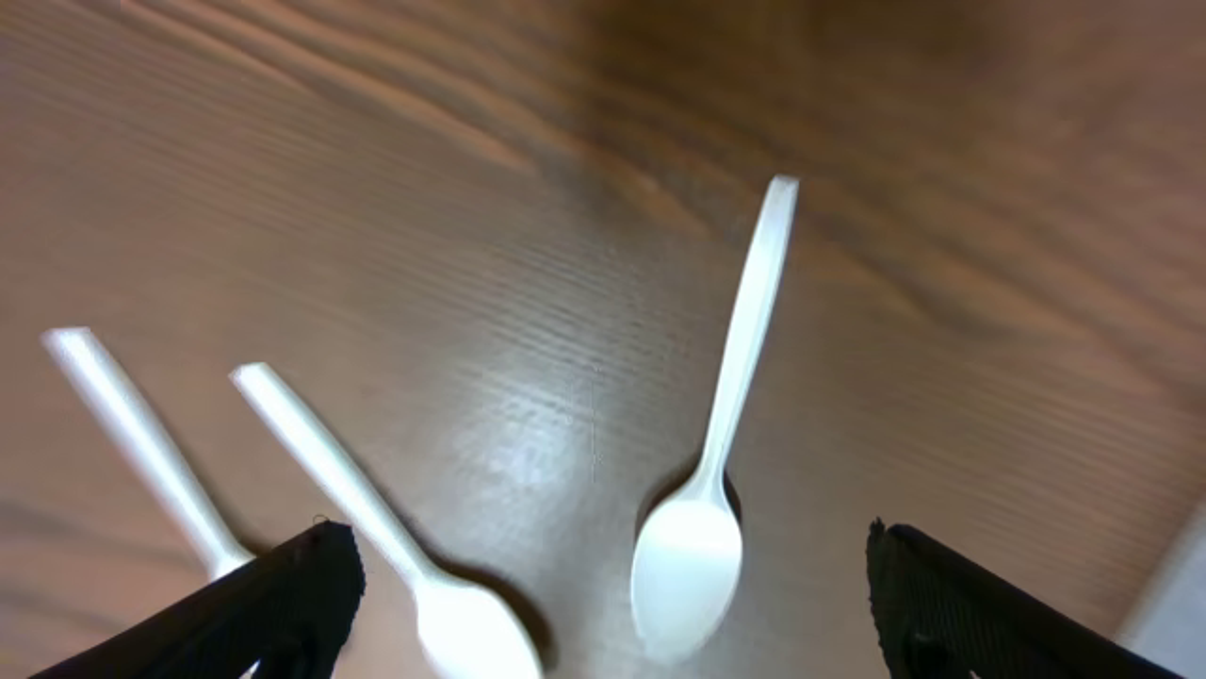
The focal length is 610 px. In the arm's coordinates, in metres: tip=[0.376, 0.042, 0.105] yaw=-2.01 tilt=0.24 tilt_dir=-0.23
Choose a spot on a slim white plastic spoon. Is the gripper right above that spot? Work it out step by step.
Slim white plastic spoon: at (102, 385)
Going straight down, the gripper lands at: (622, 362)
Error right in the image ≈ -0.193 m
Error up in the image ≈ -0.015 m
Image right, in the arm's axes = (cos(yaw), sin(yaw)) = (cos(-2.01), sin(-2.01)) = (-0.425, -0.905)
Image up, in the arm's axes = (-sin(yaw), cos(yaw)) = (0.905, -0.425)
Move = error right × image right + error up × image up = -0.193 × (-0.425, -0.905) + (-0.015) × (0.905, -0.425) = (0.068, 0.181) m
Target = tip + move = (0.376, 0.042) + (0.068, 0.181) = (0.444, 0.223) m
Distance to move = √(0.068² + 0.181²) = 0.193 m
Lined up (within 0.02 m)? 0.193 ≥ 0.02, so no
